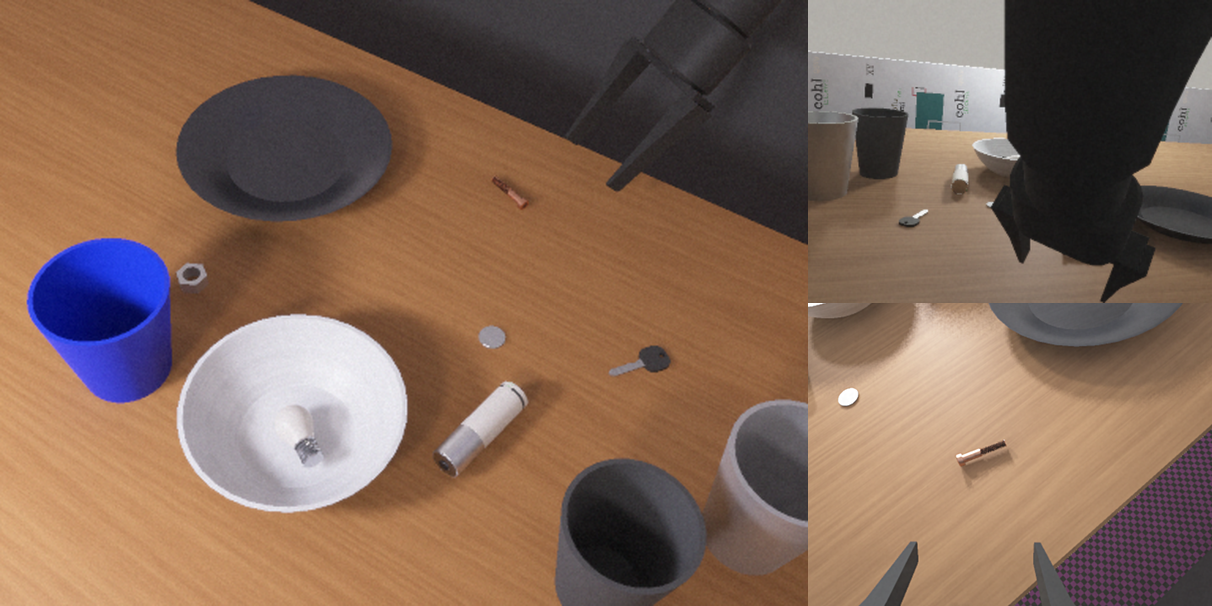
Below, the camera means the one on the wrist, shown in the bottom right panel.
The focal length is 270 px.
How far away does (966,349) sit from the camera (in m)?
0.25

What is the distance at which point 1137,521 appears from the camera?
87.7 centimetres

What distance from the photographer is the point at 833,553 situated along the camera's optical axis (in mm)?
179

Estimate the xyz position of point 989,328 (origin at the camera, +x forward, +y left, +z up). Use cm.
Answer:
(25.5, 2.1, 11.9)

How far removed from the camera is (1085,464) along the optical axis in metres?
0.19

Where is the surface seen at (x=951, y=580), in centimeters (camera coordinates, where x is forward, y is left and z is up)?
(16.6, 3.6, -7.6)

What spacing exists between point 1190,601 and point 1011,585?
0.66 m

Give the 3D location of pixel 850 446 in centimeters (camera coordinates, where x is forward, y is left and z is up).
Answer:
(21.5, 13.1, 0.6)

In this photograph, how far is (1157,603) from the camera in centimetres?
77.4

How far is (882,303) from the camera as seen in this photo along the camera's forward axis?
0.954 ft

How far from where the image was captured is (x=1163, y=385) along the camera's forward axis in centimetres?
20.9

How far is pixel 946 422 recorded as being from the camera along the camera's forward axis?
215 mm

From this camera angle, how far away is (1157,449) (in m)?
0.19
